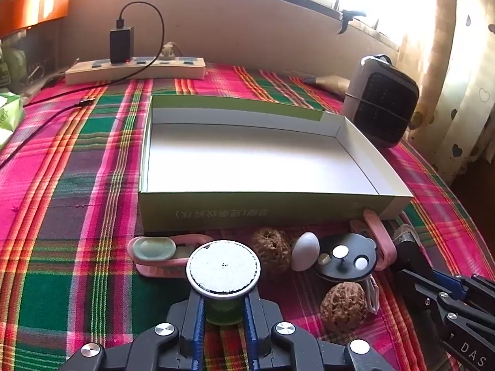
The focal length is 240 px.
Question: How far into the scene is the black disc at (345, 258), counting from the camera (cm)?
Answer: 14.2

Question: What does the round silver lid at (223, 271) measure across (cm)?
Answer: 3.4

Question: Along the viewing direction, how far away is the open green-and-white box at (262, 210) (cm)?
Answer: 15.5

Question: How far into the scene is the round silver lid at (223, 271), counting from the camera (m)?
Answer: 0.109

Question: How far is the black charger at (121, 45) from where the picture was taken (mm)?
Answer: 309

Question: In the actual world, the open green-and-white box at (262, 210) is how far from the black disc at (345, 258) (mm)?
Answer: 63

